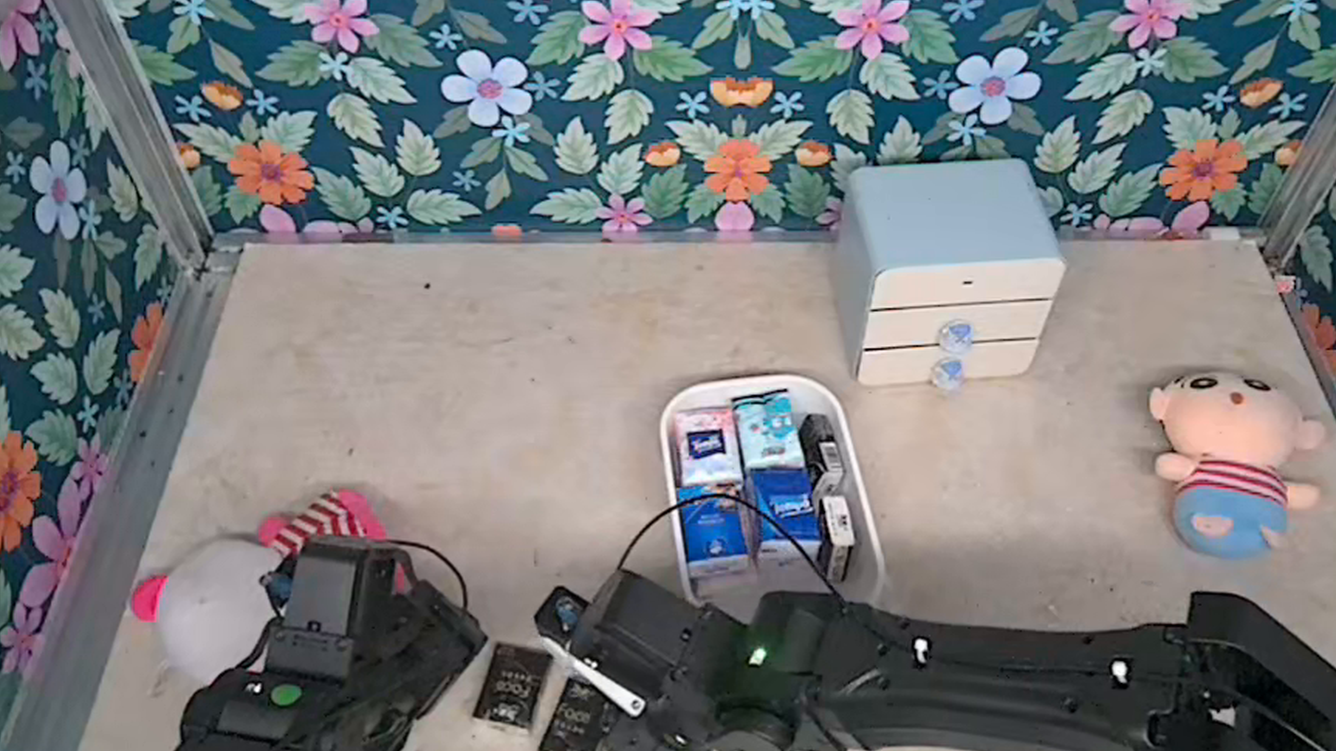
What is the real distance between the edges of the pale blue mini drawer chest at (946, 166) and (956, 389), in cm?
21.0
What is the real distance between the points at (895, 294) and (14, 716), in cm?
83.4
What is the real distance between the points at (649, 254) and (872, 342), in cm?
28.7
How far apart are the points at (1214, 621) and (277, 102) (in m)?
0.965
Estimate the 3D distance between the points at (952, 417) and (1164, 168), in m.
0.380
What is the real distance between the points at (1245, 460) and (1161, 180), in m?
0.366
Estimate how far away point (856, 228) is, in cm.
103.6
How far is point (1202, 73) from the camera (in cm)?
110.5
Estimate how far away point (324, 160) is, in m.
1.189
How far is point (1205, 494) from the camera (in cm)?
96.7
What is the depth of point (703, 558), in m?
0.921
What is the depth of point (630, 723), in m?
0.741
